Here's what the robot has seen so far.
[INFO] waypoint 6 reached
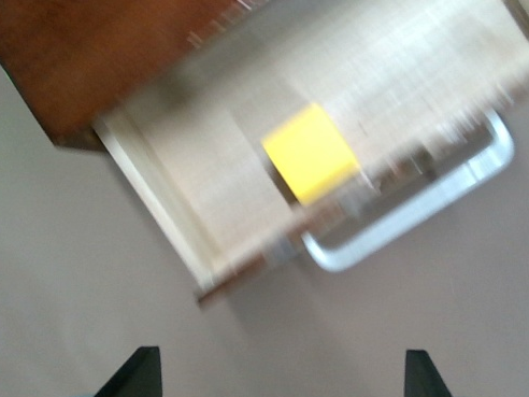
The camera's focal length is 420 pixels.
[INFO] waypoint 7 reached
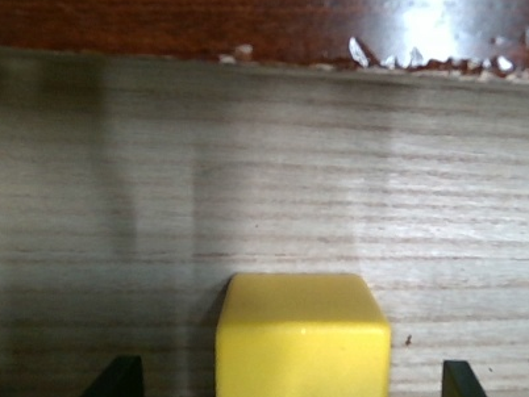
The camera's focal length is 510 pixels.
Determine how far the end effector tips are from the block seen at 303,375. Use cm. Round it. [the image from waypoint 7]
approximately 2 centimeters

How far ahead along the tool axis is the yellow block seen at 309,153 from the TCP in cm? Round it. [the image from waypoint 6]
approximately 13 centimeters

